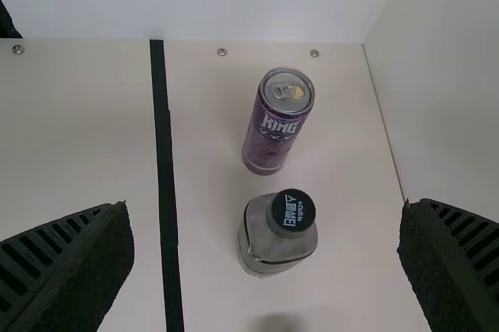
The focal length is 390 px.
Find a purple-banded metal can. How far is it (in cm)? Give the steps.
Position in the image: (284, 104)
Edges: (252, 115), (300, 128)
Apparent size = √((300 − 252)² + (128 − 115)²) = 50 px
Real size ≈ 5.2 cm
Distance = focal length × real size ÷ apparent size = 390 × 5.2 ÷ 50 = 40.6 cm
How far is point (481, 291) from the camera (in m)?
0.072
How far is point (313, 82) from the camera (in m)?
0.581
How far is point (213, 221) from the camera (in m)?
0.473
